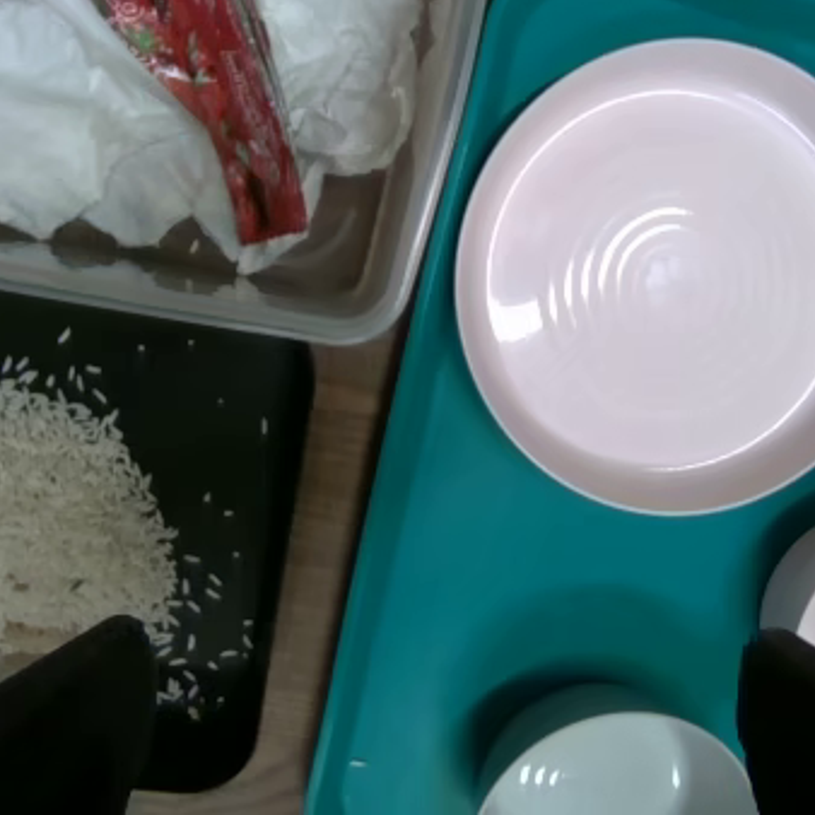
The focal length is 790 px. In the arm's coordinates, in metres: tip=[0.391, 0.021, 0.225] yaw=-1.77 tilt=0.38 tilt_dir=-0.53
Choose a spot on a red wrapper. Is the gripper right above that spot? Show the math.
Red wrapper: at (237, 116)
Where the gripper would land: (376, 409)
Gap right in the image ≈ -0.049 m
Gap up in the image ≈ 0.105 m
Image right, in the arm's axes = (cos(yaw), sin(yaw)) = (cos(-1.77), sin(-1.77)) = (-0.198, -0.980)
Image up, in the arm's axes = (-sin(yaw), cos(yaw)) = (0.980, -0.198)
Move = gap right × image right + gap up × image up = -0.049 × (-0.198, -0.980) + 0.105 × (0.980, -0.198) = (0.113, 0.027) m
Goal = tip + move = (0.391, 0.021) + (0.113, 0.027) = (0.504, 0.048) m
Distance to move = √(0.113² + 0.027²) = 0.116 m
Lined up (within 0.02 m)? 0.116 ≥ 0.02, so no
